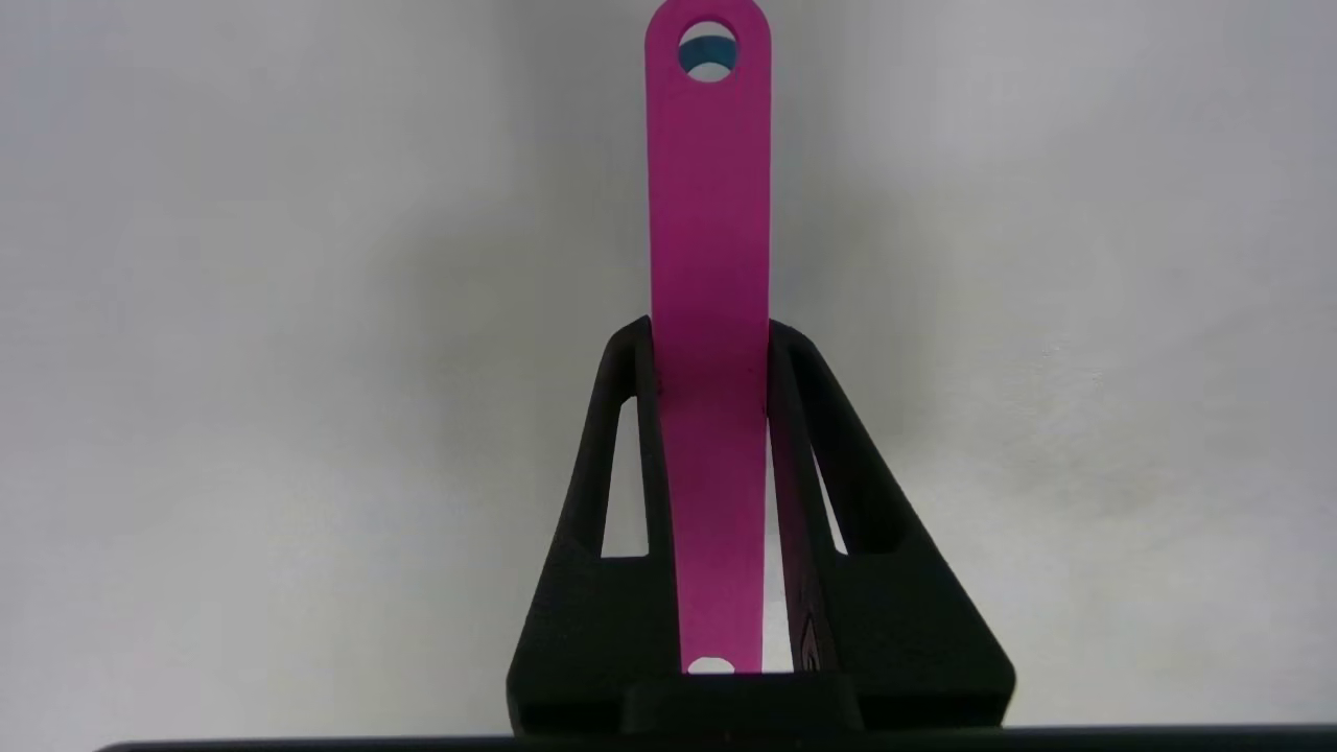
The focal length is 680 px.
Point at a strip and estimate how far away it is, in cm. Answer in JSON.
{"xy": [708, 209], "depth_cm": 10.6}
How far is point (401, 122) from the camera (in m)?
0.139
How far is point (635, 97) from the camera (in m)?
0.138
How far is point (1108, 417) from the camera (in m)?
0.148
